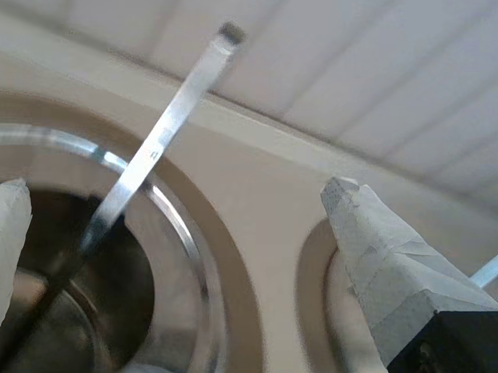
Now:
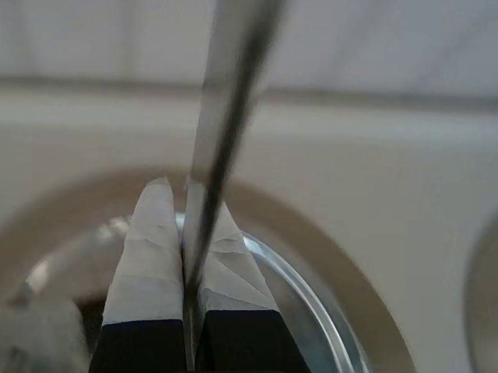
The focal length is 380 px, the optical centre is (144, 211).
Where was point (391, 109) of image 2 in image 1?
[265, 126]
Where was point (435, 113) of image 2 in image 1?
[294, 139]
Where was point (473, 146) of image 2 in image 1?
[316, 176]
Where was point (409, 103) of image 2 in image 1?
[278, 126]
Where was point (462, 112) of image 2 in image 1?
[312, 145]
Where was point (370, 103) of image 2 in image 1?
[251, 116]
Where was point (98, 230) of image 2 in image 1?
out of view
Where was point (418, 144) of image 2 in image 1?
[280, 162]
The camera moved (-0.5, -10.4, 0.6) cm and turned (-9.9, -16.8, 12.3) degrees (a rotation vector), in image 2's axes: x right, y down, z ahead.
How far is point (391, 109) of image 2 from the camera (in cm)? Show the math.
Same point in image 1: (265, 126)
Lens distortion: small
Corrected for the turn = (265, 126) rotated by (9.9, 16.8, -12.3) degrees = (383, -9)
Shift in y = -9 − 109 = -118 px
Pixels from centre = -9 − 211 = -220 px
Depth = (focal length × move down − pixels from centre × move ahead) ÷ shift = (380 × (-10.4) − (-220) × 0.6) ÷ (-118) = (-3952 − (-132)) ÷ (-118) = -3820 ÷ (-118) = 32.4 cm
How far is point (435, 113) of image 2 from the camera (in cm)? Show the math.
Same point in image 1: (294, 139)
Lens distortion: small
Corrected for the turn = (294, 139) rotated by (9.9, 16.8, -12.3) degrees = (426, -6)
Shift in y = -6 − 113 = -119 px
Pixels from centre = -6 − 211 = -217 px
Depth = (focal length × move down − pixels from centre × move ahead) ÷ shift = (380 × (-10.4) − (-217) × 0.6) ÷ (-119) = (-3952 − (-130.2)) ÷ (-119) = -3821.8 ÷ (-119) = 32.1 cm
